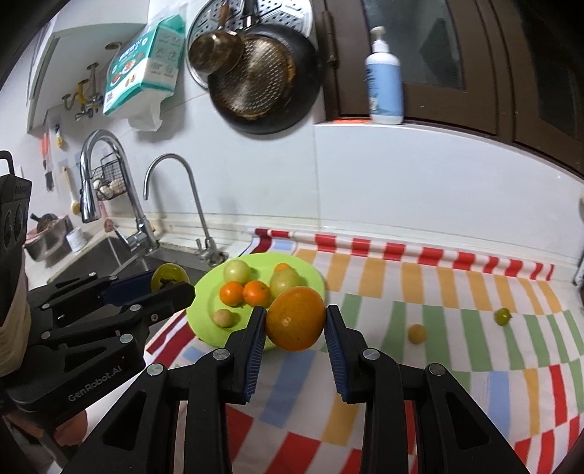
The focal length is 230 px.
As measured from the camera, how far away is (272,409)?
191 millimetres

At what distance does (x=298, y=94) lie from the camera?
316 millimetres

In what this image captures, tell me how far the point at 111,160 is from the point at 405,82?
99.5 cm

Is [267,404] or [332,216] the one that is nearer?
[267,404]

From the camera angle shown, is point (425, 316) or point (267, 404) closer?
point (267, 404)

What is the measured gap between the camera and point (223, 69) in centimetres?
30.3

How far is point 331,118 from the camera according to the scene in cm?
40.5

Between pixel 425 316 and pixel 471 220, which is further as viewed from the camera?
pixel 471 220

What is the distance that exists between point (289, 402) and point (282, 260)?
10.06 inches

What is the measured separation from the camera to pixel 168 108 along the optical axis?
445 millimetres

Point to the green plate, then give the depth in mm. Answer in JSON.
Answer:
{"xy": [219, 334], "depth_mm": 277}

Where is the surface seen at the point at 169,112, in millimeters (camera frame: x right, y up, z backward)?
(-310, 321, -450)

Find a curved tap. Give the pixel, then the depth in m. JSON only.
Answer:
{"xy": [197, 199], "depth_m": 0.421}

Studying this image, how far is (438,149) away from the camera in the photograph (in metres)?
0.299

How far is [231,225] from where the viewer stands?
53.6cm

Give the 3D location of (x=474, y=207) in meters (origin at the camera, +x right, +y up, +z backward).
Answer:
(0.332, 0.061, -0.311)

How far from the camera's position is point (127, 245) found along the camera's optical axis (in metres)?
0.509

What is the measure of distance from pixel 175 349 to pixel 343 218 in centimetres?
37.4

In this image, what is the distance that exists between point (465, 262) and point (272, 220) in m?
0.416

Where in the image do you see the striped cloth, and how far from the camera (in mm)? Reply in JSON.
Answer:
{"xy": [457, 350], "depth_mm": 211}
